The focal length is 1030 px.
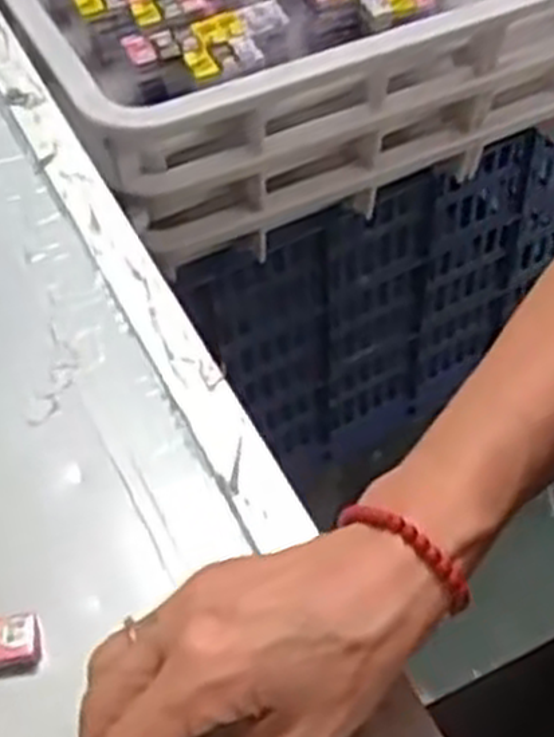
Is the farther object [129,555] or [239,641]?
[129,555]

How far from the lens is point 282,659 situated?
32.2 cm

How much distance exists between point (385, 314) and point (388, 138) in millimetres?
298

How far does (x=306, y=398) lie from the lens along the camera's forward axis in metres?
1.120

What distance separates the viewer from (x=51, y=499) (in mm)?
444

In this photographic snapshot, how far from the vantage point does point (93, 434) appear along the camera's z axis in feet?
1.497

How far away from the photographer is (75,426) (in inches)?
18.09

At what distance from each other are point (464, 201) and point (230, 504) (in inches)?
25.42

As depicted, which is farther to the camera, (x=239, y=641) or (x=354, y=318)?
(x=354, y=318)

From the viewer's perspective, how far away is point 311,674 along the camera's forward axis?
324mm

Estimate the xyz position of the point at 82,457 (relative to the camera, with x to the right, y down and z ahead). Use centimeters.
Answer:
(-8.3, 3.7, 45.1)

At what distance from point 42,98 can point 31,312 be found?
16.4cm

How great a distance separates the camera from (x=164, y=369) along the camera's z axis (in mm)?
473

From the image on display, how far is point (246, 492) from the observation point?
0.433m

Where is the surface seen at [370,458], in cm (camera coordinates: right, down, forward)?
(11.3, 10.7, 124.9)

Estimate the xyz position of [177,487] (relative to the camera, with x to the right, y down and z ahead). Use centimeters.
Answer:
(-4.1, 4.9, 44.1)

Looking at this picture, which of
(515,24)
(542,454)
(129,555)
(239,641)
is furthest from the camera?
(515,24)

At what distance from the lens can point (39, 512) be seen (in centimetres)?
44.1

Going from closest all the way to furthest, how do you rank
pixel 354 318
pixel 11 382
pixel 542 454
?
pixel 542 454
pixel 11 382
pixel 354 318

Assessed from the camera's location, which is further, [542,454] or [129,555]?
[129,555]

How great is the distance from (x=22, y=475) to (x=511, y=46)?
20.78 inches

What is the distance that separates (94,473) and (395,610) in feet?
0.545

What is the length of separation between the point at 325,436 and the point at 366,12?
23.32 inches
